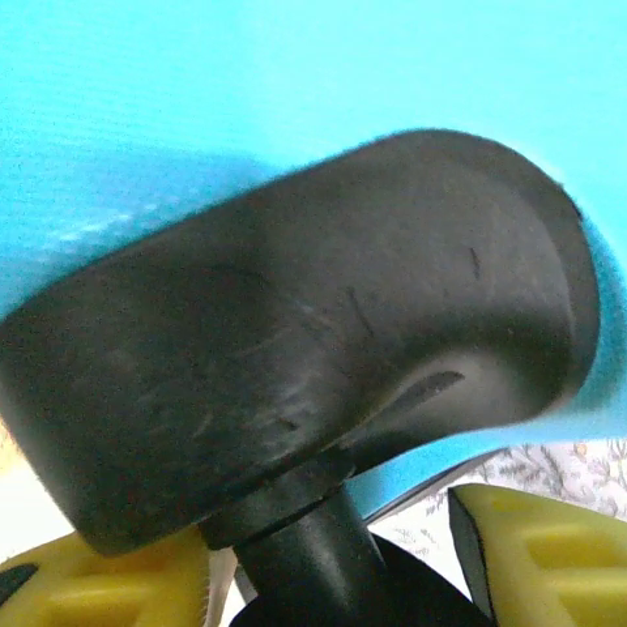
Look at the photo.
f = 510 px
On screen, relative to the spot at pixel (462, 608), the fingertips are higher.
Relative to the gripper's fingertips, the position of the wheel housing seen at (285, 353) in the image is higher.
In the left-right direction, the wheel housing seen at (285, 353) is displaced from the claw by 0.3 inches left.
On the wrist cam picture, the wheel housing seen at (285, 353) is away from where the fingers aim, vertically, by 1.8 inches up.
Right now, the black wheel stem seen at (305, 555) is 1.3 inches from the gripper tips.
